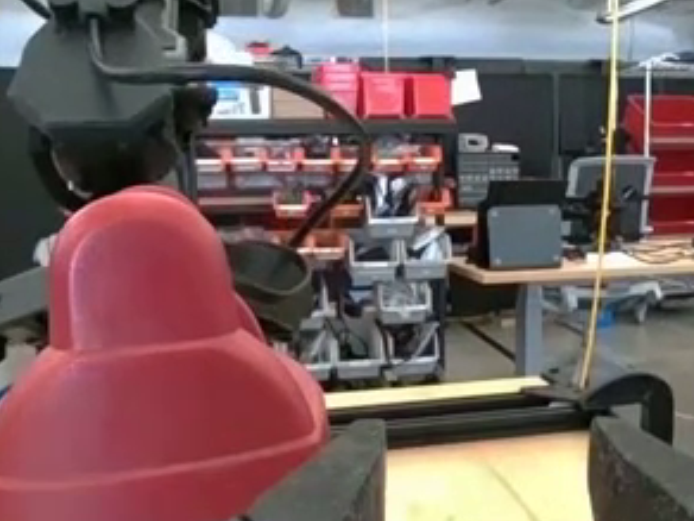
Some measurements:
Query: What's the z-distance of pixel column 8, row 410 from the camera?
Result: about 0.16 m
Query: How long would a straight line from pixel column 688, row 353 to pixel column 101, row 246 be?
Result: about 4.22 m
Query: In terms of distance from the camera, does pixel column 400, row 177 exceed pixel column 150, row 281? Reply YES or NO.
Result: YES
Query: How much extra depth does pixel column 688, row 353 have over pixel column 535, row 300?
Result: about 1.36 m
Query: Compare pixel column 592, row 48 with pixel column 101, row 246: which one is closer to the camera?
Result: pixel column 101, row 246
